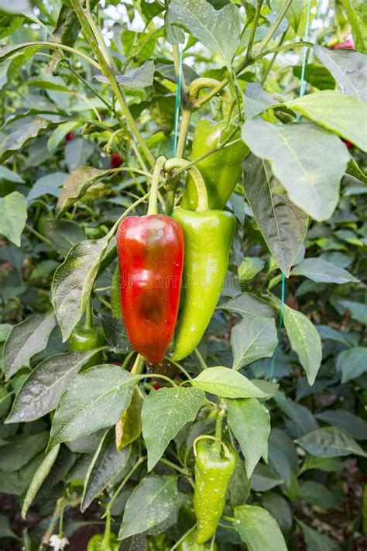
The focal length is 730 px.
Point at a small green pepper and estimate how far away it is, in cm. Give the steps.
Location: (210, 484)
Endpoints: (204, 542), (215, 442)
Span in the image = √((215 - 204)² + (542 - 442)²) = 101 px
Real span ≈ 9.0 cm
Depth = focal length · real span / span in the image = 730 · 9.0 / 101 = 65.0 cm
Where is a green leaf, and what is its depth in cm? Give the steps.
Location: (275, 212)
Endpoints: (250, 155), (293, 262)
Span in the image = √((293 - 250)² + (262 - 155)²) = 115 px
Real span ≈ 9.4 cm
Depth = focal length · real span / span in the image = 730 · 9.4 / 115 = 59.7 cm
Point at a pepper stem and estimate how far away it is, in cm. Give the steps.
Location: (155, 185)
Endpoints: (150, 214), (160, 156)
Span in the image = √((160 - 150)² + (214 - 156)²) = 59 px
Real span ≈ 4.8 cm
Depth = focal length · real span / span in the image = 730 · 4.8 / 59 = 59.4 cm
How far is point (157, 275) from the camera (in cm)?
59.9
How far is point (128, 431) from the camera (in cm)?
69.7
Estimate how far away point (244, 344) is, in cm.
69.1
